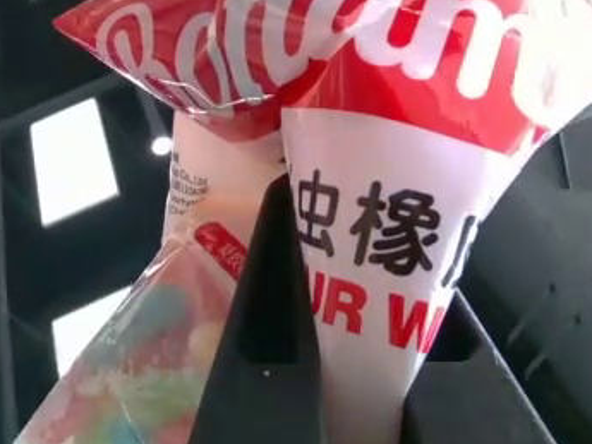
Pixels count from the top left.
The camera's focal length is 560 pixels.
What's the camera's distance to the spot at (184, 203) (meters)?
Close to 0.127 m.
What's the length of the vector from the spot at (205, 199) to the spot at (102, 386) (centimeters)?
Looks like 4.6 cm.
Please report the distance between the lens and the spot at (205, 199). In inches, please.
Maybe 4.8 in.
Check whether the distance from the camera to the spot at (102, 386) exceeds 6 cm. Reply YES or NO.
YES
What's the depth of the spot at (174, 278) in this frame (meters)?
Its depth is about 0.122 m.
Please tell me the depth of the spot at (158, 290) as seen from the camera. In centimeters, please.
I'd estimate 12.2 cm.
